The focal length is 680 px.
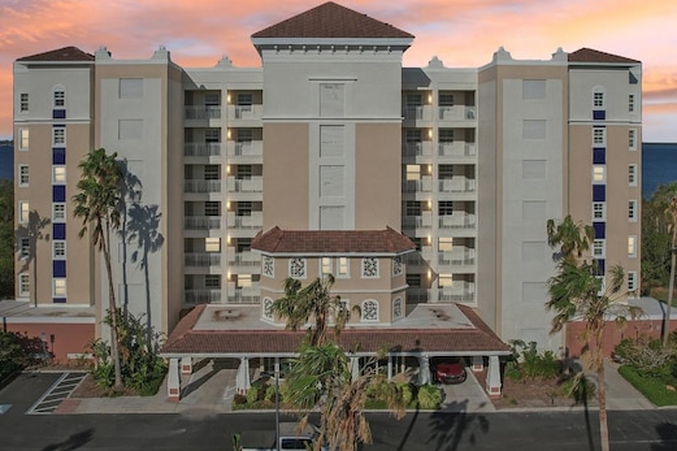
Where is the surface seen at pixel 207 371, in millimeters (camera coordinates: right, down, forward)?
(-8438, 9368, 43968)

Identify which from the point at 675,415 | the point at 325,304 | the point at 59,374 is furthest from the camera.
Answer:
the point at 59,374

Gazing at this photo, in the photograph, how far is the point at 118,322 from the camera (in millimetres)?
41625

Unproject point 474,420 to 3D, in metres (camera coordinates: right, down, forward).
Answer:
(7.33, 10.47, 36.28)

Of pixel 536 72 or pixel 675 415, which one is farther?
pixel 536 72

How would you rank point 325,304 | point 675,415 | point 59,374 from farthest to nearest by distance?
point 59,374 → point 675,415 → point 325,304

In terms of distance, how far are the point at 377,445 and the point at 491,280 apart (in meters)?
16.4

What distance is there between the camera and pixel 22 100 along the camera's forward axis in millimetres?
50295

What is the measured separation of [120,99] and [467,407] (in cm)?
2896

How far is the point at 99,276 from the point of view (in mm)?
44050

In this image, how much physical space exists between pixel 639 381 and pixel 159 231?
3144cm

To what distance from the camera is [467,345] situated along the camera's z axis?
39.3 m

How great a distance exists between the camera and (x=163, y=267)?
4488 centimetres

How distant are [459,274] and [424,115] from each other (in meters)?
12.1

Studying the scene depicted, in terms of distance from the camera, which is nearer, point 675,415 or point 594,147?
point 675,415

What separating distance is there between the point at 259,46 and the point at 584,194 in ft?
80.4

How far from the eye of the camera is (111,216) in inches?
1619

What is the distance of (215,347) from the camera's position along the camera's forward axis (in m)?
39.0

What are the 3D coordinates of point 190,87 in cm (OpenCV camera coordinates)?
(-1062, -989, 4897)

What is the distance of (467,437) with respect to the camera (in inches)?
1344

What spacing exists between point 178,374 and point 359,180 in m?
16.7

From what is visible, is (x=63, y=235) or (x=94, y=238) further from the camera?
(x=63, y=235)

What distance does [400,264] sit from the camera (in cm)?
4291
